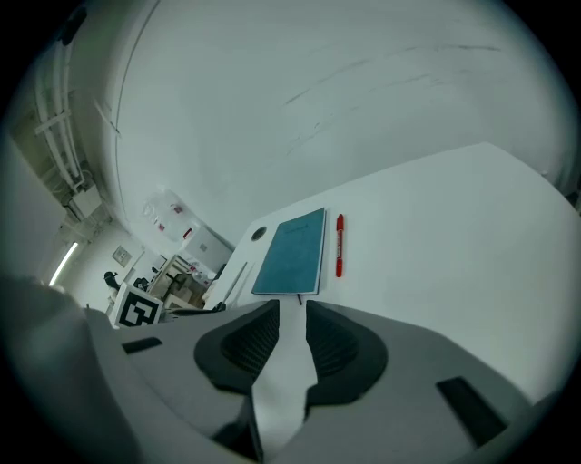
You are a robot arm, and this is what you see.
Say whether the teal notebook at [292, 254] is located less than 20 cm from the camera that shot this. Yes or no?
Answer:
No.
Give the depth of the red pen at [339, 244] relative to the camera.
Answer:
About 23.8 cm.
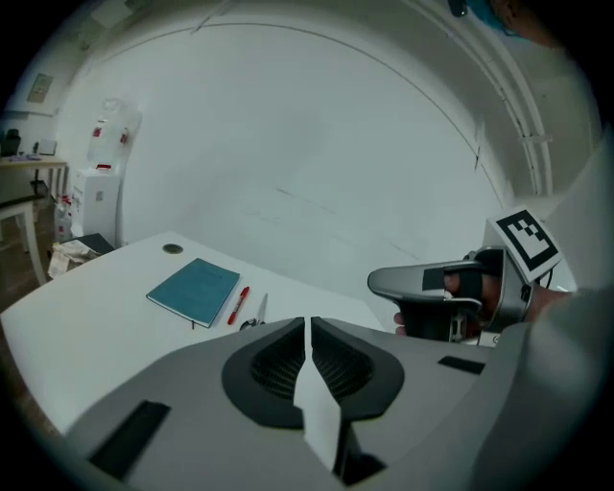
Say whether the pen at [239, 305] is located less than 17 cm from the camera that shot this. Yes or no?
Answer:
No.
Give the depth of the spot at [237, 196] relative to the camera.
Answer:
About 64.9 cm.
